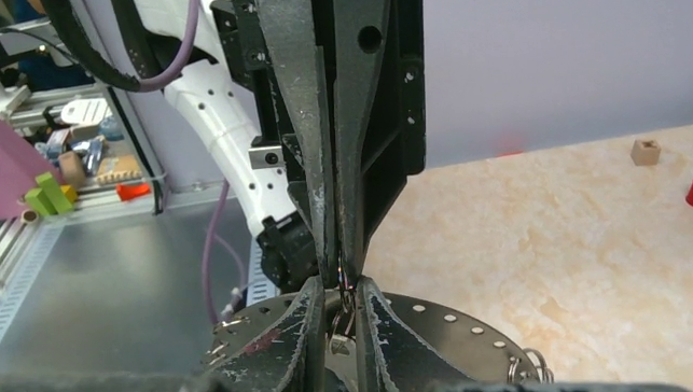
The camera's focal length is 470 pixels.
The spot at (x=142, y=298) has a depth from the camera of 64.8 cm.
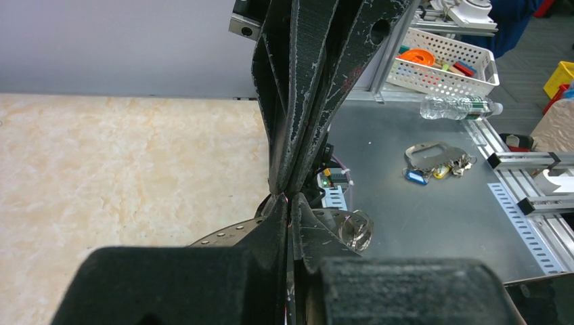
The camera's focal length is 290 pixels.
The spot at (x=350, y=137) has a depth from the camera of 68.7 cm.
